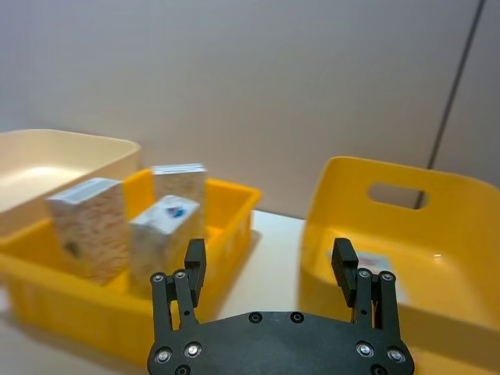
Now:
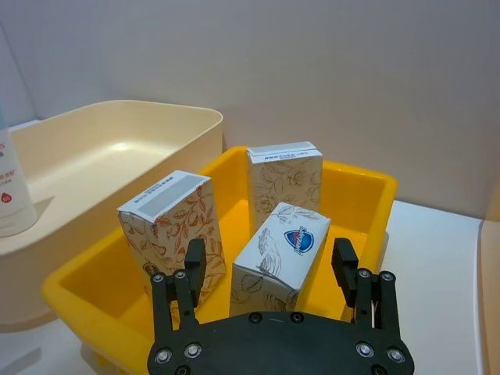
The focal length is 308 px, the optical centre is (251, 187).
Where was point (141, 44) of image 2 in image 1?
[69, 84]
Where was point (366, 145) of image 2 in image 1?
[248, 172]
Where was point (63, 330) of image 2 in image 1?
out of view
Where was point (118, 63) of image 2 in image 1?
[44, 97]
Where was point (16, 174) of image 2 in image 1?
out of view
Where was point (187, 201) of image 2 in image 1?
[104, 195]
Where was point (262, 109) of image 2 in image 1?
[171, 142]
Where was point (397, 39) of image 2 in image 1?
[263, 98]
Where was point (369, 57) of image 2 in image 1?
[247, 109]
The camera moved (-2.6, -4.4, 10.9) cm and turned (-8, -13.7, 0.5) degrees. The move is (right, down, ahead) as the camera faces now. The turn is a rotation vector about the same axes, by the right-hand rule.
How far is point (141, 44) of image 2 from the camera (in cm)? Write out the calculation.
Match in image 1: (69, 84)
Lens distortion: small
With the camera's turn undone = (69, 84) rotated by (8, 13.7, -0.5) degrees = (150, 49)
Parallax in x = 150 - 141 = 9 px, too small to triangulate
Depth by eye ~ 45.9 cm
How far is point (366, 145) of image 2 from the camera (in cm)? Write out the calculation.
Match in image 1: (248, 172)
Lens distortion: small
With the camera's turn undone = (248, 172) rotated by (8, 13.7, -0.5) degrees = (323, 127)
Parallax in x = 323 - 366 = -43 px
Pixels from centre = 323 - 251 = 72 px
Depth = (focal length * move right - pixels from centre * move ahead) / parallax = (308 * (-2.6) - 72 * 10.9) / (-43) = (-800.8 - 784.8) / (-43) = -1585.6 / (-43) = 36.9 cm
